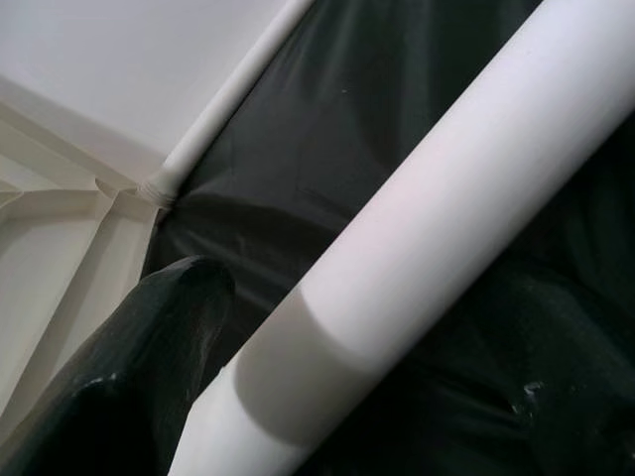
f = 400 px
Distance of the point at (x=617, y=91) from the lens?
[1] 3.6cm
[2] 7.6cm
2
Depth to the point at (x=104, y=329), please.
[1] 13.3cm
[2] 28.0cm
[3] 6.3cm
3
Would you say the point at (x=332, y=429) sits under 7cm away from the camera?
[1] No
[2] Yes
1
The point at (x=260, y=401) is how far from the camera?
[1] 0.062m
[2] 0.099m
2
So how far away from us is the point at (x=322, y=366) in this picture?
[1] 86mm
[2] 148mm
1
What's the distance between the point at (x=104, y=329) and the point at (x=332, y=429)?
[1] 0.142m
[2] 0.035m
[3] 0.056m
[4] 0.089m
3
